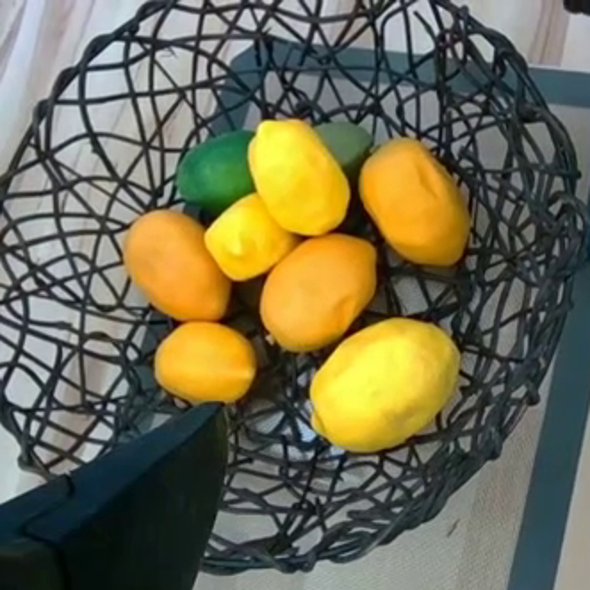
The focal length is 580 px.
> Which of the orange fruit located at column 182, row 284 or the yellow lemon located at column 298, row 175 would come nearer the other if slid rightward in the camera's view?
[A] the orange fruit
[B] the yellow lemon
A
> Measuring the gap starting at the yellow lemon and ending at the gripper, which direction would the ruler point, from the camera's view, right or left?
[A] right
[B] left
A
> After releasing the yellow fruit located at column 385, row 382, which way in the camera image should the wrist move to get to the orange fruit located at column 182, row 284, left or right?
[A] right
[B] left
B
